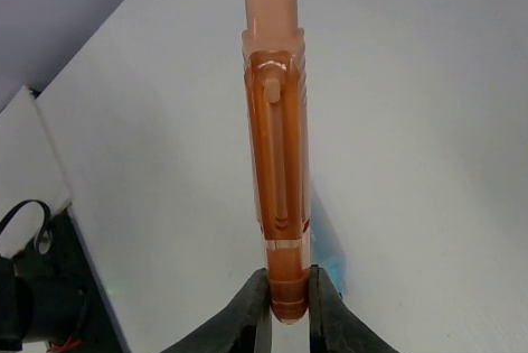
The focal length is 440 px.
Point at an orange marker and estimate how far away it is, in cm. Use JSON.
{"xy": [274, 45], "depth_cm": 8.7}
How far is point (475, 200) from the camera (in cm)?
30.4
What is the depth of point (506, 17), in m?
0.310
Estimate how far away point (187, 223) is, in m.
0.406
